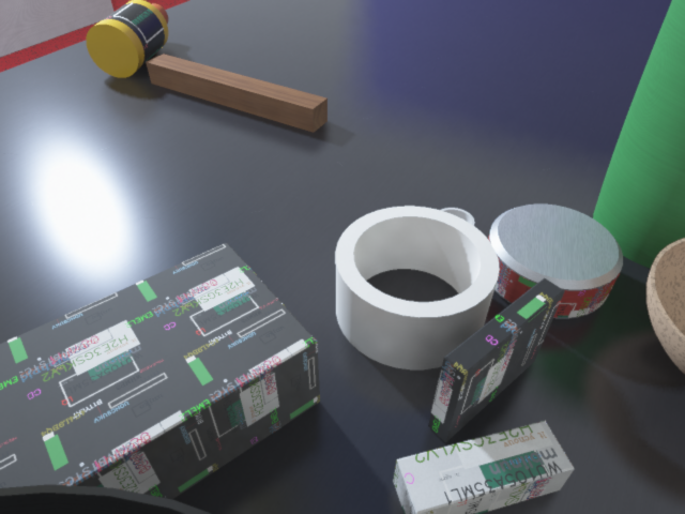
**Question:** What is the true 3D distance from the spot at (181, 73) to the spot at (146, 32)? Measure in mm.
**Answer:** Approx. 90 millimeters

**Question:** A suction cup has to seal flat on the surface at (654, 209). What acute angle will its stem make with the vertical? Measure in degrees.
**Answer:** Approx. 87 deg

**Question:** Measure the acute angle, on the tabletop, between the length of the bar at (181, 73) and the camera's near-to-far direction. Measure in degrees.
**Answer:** Approx. 60 deg

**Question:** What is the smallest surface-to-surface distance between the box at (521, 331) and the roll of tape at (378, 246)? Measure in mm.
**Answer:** Approx. 18 millimeters

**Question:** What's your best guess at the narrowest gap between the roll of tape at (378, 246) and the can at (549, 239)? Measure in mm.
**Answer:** Approx. 11 millimeters

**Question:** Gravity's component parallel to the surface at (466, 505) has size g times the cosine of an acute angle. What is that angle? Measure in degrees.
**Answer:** Approx. 0 deg

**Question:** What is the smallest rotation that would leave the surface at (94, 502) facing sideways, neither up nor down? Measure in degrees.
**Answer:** Approx. 4 deg

